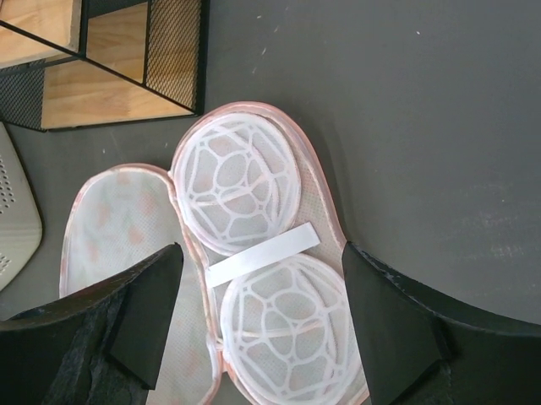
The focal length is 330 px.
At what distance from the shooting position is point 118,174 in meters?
0.395

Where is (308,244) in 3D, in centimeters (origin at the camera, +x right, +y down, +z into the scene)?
(3.7, 3.7, 31.7)

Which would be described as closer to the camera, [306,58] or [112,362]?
[112,362]

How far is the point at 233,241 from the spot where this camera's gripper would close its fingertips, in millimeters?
215

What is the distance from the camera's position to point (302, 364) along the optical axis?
32.2 cm

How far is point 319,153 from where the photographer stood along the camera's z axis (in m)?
0.339

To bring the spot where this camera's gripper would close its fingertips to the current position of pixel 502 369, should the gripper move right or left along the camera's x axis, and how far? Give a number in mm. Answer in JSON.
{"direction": "right", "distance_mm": 41}

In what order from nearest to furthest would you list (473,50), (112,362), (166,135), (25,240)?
(112,362) → (473,50) → (166,135) → (25,240)

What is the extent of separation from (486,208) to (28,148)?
2.115ft

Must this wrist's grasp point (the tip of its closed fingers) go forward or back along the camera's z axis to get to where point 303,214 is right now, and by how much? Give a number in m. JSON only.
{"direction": "forward", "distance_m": 0.169}

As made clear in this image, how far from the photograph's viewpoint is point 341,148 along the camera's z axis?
0.330 metres

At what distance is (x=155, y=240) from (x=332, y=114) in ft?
0.791

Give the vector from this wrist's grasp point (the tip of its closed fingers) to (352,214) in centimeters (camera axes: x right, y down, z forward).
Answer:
(8.3, -1.1, 17.4)

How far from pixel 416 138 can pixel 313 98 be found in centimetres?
11.1

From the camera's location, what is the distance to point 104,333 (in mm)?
78

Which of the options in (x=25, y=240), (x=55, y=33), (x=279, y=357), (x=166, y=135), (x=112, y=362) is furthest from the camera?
(x=25, y=240)

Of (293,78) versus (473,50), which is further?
(293,78)

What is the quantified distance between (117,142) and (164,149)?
0.284ft

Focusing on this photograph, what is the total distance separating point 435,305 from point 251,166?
0.953ft

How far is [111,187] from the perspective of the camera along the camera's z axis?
1.304ft

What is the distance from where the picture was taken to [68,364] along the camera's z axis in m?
0.064

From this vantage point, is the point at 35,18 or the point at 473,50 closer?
the point at 35,18

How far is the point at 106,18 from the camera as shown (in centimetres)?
45.4

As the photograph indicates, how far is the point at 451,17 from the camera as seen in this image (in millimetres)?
294

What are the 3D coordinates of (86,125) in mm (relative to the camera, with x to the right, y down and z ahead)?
(-268, -117, 479)

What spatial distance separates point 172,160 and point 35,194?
280 millimetres

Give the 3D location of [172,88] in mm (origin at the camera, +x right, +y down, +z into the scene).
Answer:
(-120, -143, 402)
